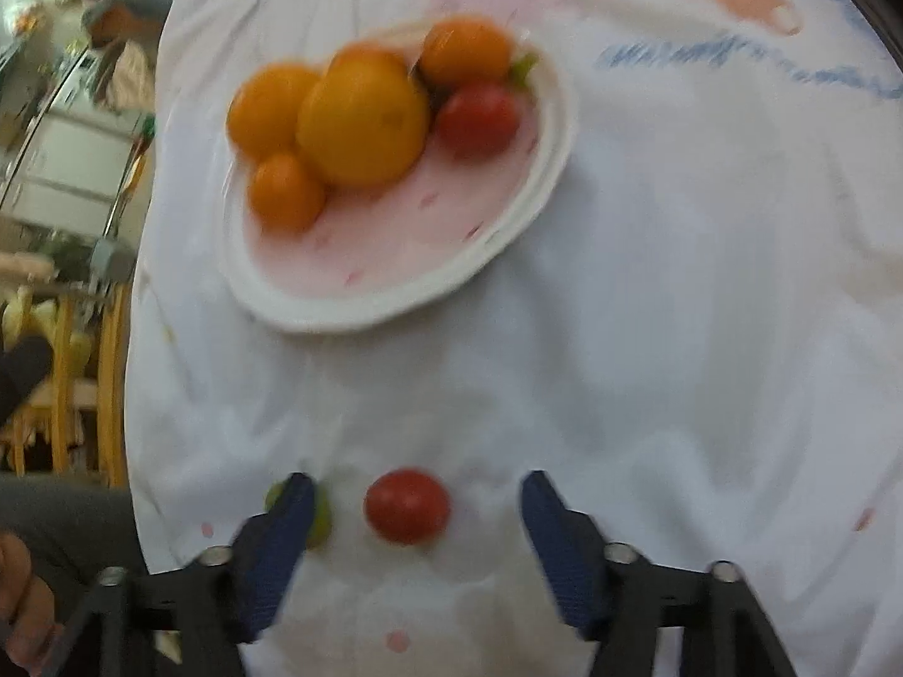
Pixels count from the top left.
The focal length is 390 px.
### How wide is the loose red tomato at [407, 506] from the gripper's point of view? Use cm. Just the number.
3.3

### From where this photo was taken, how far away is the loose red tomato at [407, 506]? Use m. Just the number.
0.136

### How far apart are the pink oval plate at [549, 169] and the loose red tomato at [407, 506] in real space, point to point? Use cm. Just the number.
13.3

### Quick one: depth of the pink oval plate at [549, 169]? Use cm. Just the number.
11.8

